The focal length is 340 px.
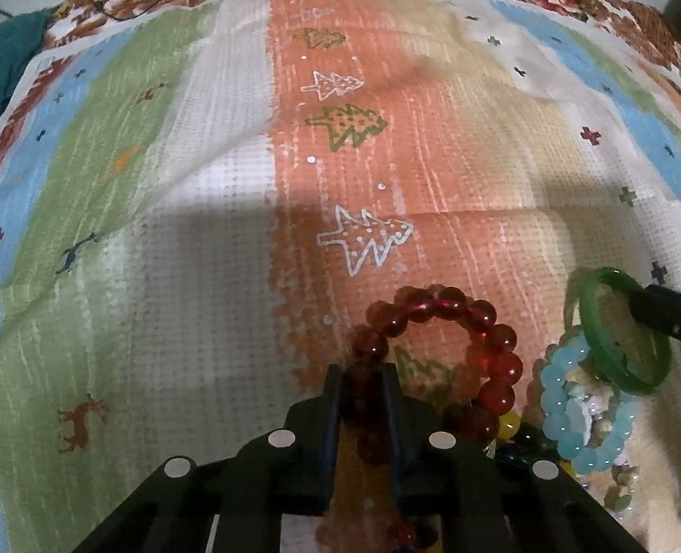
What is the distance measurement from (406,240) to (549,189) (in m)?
0.101

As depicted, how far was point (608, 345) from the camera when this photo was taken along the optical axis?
0.386ft

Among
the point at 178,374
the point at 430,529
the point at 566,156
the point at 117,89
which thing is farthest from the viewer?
the point at 117,89

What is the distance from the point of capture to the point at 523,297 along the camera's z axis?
0.135 metres

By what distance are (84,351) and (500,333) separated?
7.08 inches

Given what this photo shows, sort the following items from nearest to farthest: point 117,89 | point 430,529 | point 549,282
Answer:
point 430,529 < point 549,282 < point 117,89

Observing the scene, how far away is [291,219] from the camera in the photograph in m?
0.150

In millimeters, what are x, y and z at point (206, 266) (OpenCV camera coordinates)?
(-58, -5, 139)

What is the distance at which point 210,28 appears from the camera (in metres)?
0.256

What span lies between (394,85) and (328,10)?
0.161 meters

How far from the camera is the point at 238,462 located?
0.064m

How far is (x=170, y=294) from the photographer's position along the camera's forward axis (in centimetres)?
13.3

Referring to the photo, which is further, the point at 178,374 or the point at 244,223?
the point at 244,223

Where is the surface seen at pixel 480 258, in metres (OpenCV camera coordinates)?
(0.063, -0.009, 0.144)

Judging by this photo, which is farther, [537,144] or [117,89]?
[117,89]

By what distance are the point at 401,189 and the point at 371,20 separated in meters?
0.228

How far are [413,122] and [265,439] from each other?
0.176m

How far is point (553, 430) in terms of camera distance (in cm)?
10.4

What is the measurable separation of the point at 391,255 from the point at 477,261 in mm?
40

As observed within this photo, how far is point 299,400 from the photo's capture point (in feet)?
0.382

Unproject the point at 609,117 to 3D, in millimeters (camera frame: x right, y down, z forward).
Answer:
(232, -145, 202)

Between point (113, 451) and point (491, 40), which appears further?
point (491, 40)

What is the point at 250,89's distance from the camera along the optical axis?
0.655ft
